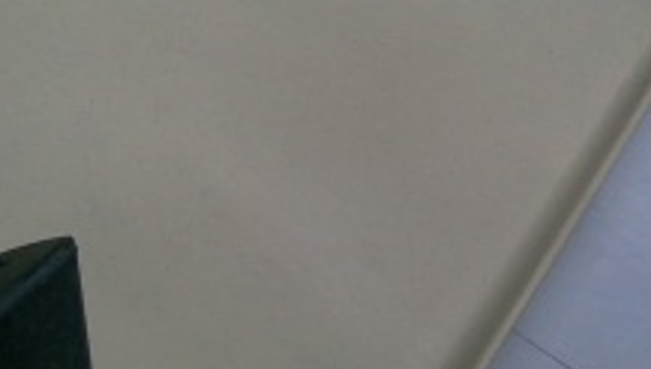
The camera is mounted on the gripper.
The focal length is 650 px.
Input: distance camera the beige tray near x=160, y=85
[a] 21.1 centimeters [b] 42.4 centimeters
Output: a
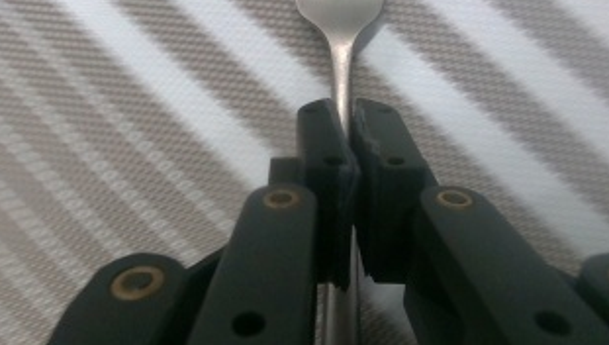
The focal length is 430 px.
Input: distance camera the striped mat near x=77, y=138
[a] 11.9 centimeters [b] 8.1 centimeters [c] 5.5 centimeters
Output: a
